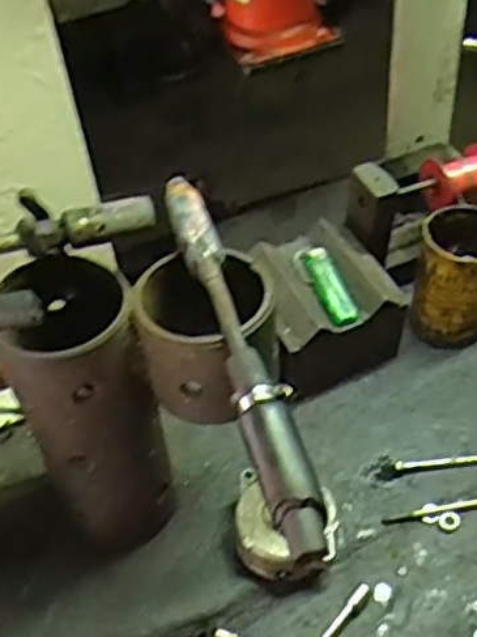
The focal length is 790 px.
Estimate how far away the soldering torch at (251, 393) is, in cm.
45.2
